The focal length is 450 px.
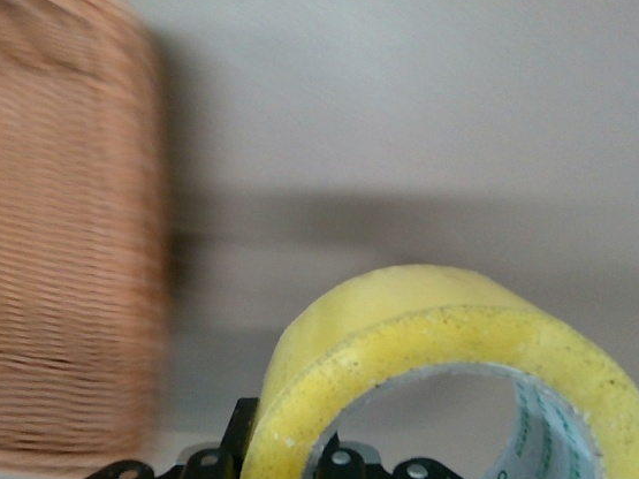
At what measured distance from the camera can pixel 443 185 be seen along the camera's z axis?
24.6cm

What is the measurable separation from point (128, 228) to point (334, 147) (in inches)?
4.56

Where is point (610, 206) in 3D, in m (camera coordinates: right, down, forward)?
(0.158, -0.018, 0.244)

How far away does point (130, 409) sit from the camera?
10.11 inches

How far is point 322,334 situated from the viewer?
0.389ft

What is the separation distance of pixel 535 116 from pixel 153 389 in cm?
26.7

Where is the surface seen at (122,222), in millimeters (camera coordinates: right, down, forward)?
(-101, -8, 227)

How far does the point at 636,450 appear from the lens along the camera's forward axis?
0.359 feet

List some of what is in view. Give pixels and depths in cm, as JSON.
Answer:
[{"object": "brown basket", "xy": [44, 240], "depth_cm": 25.9}]

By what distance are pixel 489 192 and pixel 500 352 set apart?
158mm

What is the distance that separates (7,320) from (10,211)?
71mm

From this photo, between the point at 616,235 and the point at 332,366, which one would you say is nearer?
the point at 332,366

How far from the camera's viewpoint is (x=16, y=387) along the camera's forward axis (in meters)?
0.270

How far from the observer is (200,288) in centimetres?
26.1

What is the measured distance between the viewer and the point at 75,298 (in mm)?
264

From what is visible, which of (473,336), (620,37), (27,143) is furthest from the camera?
(27,143)

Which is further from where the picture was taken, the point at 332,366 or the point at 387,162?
the point at 387,162

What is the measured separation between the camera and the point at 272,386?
12.5 cm
